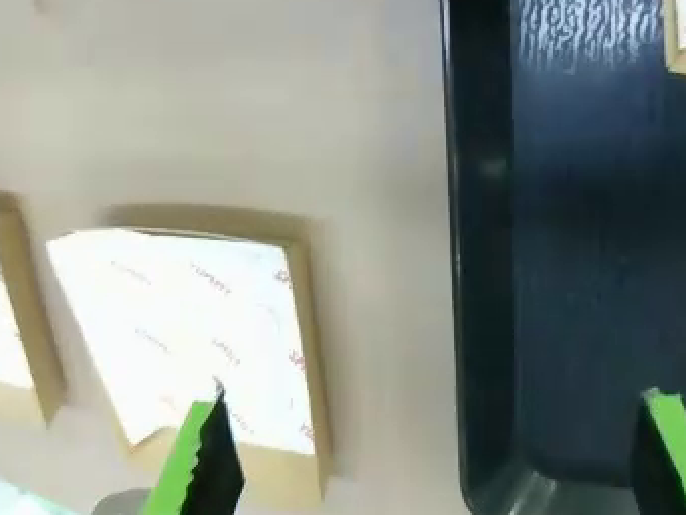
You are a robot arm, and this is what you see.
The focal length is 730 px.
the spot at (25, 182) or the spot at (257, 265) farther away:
the spot at (25, 182)
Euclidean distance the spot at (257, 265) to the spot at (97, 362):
114 millimetres
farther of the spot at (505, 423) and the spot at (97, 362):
the spot at (97, 362)
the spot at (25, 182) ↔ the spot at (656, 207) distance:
329 millimetres
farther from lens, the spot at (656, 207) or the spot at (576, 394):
the spot at (576, 394)
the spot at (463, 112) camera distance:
249 millimetres
